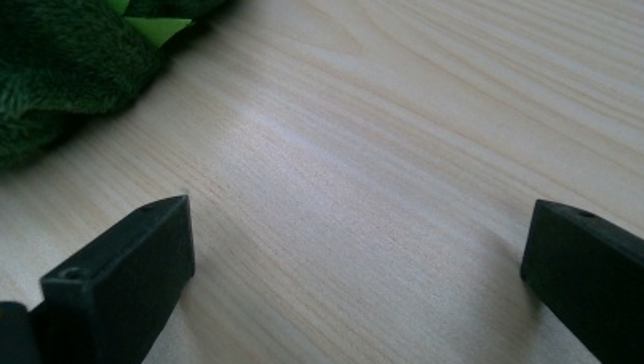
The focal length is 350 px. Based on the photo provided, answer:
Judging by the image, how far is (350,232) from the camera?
10.2cm

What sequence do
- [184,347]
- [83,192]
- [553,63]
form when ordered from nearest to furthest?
[184,347] → [83,192] → [553,63]

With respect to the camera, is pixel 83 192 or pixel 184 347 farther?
pixel 83 192

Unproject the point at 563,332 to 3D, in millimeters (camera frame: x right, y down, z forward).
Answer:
(63, 39, 89)

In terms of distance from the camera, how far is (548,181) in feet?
0.36

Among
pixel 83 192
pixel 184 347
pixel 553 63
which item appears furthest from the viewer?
pixel 553 63

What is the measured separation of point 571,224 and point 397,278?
4.4 cm

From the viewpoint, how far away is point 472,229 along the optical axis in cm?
10.3

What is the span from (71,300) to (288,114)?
3.43 inches

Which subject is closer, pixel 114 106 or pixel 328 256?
pixel 328 256

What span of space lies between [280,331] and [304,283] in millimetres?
14

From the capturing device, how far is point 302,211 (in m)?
0.10

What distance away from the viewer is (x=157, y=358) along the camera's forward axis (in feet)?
0.29

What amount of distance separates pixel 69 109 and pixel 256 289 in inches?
3.17

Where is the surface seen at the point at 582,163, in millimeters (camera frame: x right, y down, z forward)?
(85, -6, 113)

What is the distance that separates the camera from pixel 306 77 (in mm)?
130

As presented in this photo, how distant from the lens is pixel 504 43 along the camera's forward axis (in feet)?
0.45

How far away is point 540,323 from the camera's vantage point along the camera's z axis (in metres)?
0.09

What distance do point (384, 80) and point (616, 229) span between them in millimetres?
85

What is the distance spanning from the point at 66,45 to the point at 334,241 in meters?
0.10

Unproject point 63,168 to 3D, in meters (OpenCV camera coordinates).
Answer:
(-0.085, -0.004, 0.113)

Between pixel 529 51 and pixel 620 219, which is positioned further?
pixel 529 51

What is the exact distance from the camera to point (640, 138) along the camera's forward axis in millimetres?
117
